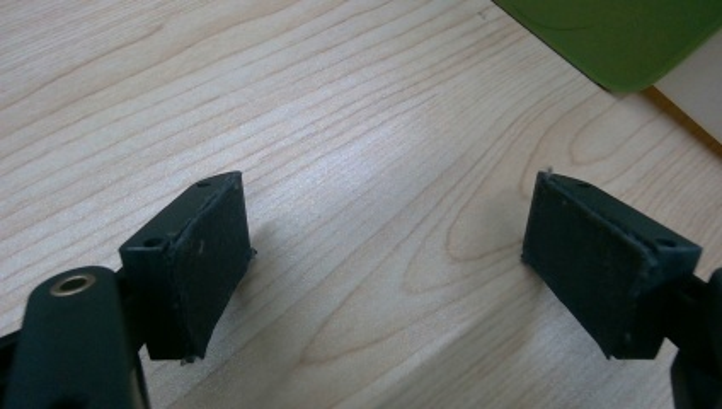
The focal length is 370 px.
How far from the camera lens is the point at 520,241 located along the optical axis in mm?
103

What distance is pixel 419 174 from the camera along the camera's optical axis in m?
0.112

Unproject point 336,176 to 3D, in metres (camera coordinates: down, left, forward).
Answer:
(-0.009, 0.008, 0.111)

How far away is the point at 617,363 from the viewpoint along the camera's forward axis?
0.090m

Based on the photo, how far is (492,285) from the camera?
9.8 centimetres

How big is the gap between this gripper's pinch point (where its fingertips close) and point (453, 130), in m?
0.033

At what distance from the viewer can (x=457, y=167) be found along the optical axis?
11.3 cm

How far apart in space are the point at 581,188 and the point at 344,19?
4.13 inches

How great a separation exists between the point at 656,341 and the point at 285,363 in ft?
0.251

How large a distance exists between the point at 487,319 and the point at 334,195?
0.054 metres

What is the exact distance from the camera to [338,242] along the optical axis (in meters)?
0.103

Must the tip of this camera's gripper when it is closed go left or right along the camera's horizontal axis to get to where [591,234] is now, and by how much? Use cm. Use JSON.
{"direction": "right", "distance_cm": 3.5}

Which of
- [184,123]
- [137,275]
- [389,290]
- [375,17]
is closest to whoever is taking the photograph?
[137,275]

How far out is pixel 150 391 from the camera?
8.7 cm

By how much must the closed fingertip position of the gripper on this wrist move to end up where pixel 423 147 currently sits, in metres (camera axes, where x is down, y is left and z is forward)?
(-0.020, -0.010, 0.004)

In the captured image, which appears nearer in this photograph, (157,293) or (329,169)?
(157,293)

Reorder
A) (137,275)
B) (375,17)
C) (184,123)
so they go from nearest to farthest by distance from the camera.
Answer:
(137,275) < (184,123) < (375,17)

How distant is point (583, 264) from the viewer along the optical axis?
7.4 centimetres

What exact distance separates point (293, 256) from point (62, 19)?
0.133 m

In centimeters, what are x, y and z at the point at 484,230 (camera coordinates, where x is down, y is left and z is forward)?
(0.7, -3.5, 10.4)

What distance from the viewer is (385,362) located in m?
0.090

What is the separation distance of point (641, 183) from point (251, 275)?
0.117m

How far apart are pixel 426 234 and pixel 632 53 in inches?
3.34

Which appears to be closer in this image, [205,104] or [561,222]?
[561,222]

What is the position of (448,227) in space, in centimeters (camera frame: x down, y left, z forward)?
(0.6, -2.5, 10.5)

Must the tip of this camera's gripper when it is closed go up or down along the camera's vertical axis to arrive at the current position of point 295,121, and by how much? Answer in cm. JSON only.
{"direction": "up", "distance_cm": 2.9}

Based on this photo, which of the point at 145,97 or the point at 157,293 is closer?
the point at 157,293
